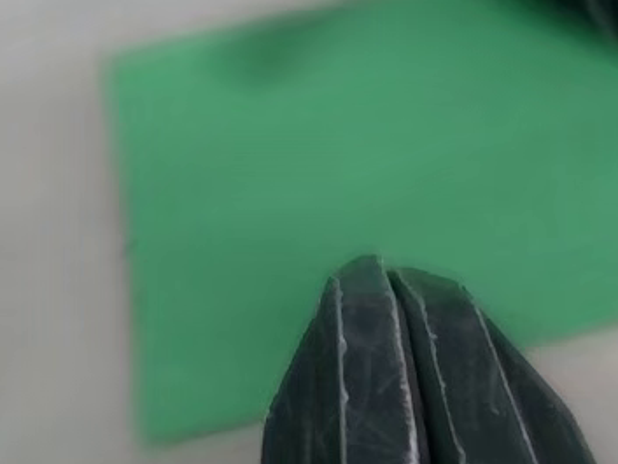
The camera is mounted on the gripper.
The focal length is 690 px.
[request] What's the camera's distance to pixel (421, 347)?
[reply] About 7 centimeters.
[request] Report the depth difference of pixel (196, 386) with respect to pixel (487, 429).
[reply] About 3 centimeters.
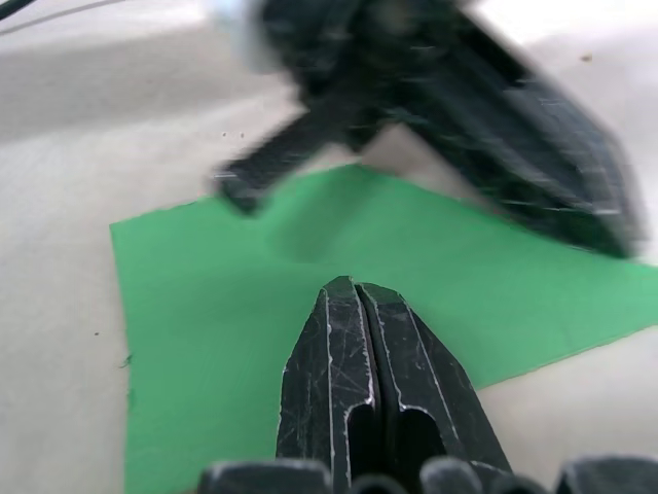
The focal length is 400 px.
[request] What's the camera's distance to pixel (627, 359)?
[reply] About 9 centimeters.
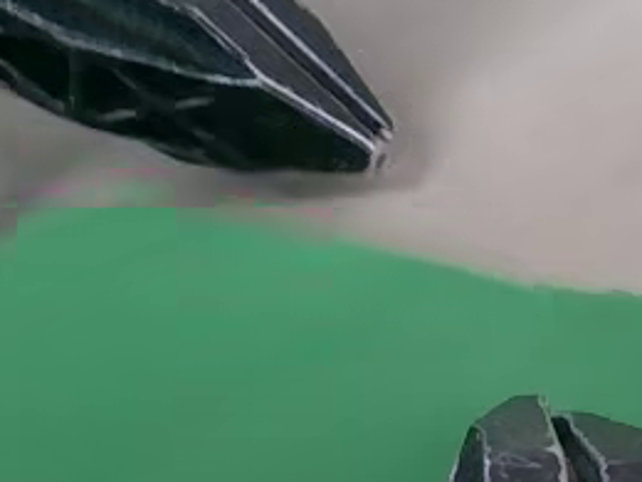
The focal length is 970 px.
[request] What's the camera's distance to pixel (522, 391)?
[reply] About 11 centimeters.
